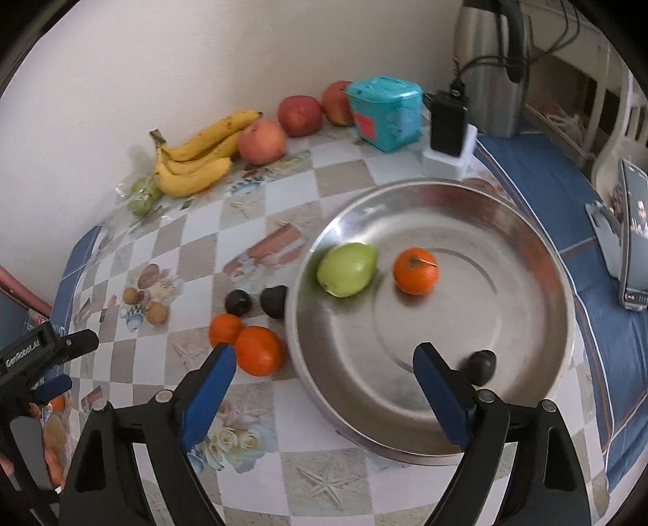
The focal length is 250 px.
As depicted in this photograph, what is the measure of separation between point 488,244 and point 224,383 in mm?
237

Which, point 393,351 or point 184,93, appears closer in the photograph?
point 393,351

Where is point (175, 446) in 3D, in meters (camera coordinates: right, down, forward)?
(-0.039, 0.045, 0.046)

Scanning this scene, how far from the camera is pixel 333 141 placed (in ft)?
1.095

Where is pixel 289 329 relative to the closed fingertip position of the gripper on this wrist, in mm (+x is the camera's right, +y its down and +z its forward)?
(-26, 1, 47)

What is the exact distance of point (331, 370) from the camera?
0.573 feet

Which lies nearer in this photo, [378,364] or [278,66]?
[378,364]

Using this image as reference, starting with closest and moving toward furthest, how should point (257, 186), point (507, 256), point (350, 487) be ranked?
1. point (350, 487)
2. point (507, 256)
3. point (257, 186)

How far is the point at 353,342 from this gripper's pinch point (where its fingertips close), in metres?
0.068

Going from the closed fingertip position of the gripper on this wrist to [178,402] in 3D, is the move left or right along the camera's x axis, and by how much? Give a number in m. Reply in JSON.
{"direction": "left", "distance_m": 0.048}

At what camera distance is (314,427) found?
0.167m

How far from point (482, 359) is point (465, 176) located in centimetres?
21.8

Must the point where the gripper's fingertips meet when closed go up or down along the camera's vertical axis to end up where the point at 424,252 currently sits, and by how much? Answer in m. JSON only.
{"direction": "up", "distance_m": 0.057}

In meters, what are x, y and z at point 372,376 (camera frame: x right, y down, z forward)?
(0.037, 0.075, 0.175)

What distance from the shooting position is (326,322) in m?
0.199

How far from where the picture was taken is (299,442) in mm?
164

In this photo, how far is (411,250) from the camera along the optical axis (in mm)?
185

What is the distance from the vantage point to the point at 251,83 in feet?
1.102

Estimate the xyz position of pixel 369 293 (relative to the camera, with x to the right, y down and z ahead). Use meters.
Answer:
(0.039, 0.013, 0.209)

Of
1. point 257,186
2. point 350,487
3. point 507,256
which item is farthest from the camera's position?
point 257,186

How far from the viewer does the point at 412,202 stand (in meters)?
0.221

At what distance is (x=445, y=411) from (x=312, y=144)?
1.235 feet

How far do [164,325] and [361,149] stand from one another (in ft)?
1.126

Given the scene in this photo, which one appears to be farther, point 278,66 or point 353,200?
point 278,66

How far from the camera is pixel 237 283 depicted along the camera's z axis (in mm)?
249

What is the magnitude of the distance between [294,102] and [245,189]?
168 millimetres

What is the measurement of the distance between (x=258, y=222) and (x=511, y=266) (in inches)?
10.85
